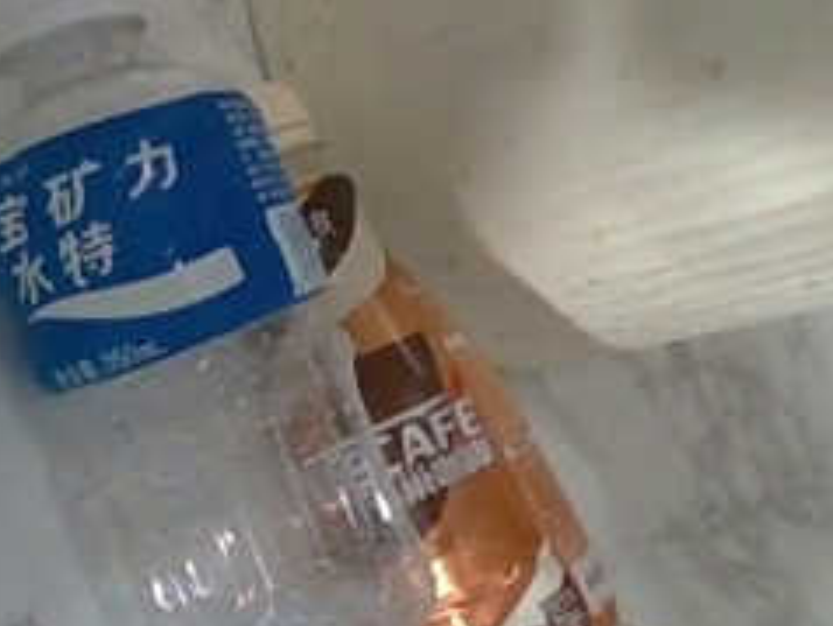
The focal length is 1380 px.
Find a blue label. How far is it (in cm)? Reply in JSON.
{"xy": [145, 236], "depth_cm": 25.7}
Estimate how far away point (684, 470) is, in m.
0.564
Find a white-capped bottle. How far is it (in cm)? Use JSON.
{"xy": [215, 463], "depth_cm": 26.3}
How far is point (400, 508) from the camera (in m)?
0.291
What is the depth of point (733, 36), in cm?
32.5
